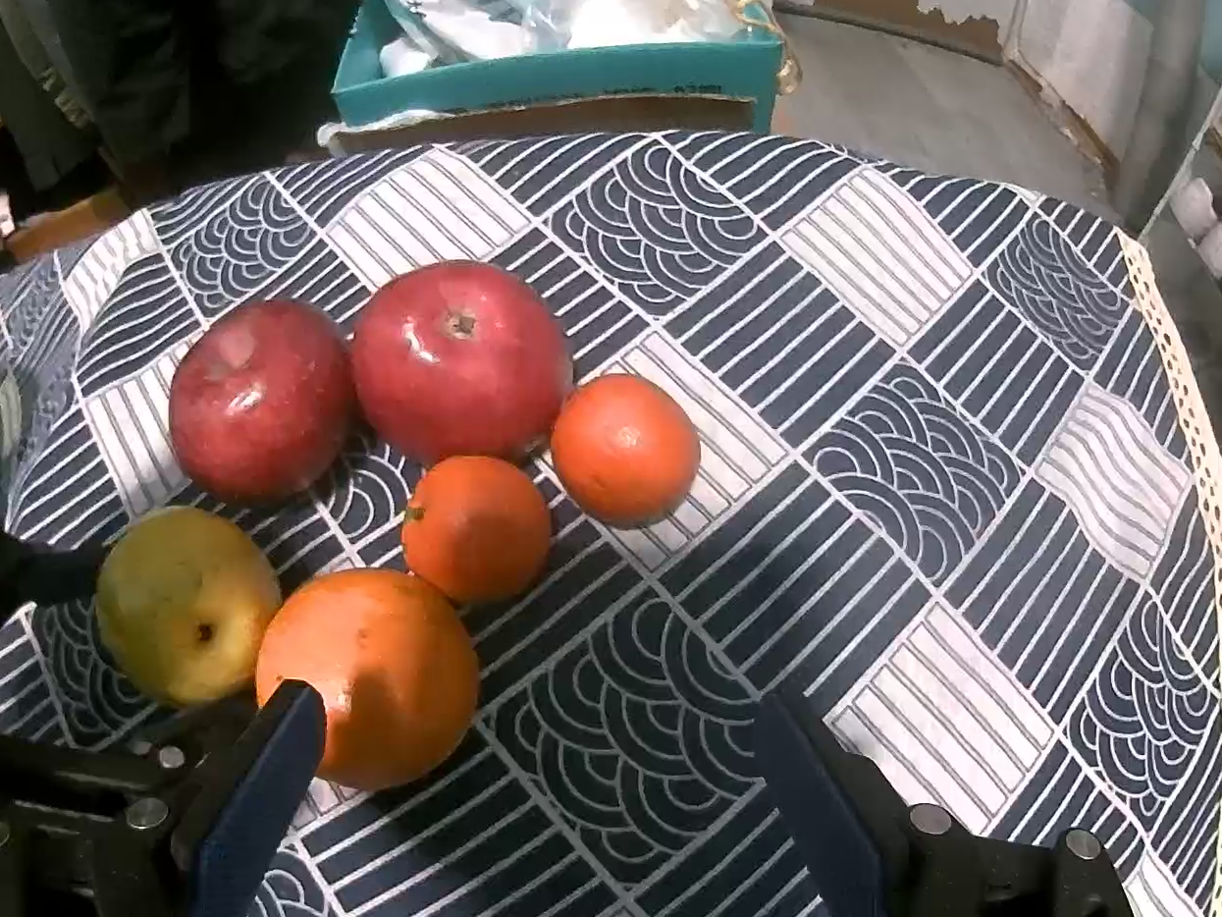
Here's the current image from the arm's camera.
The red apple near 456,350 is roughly three inches across.
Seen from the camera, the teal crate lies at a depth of thirteen inches.
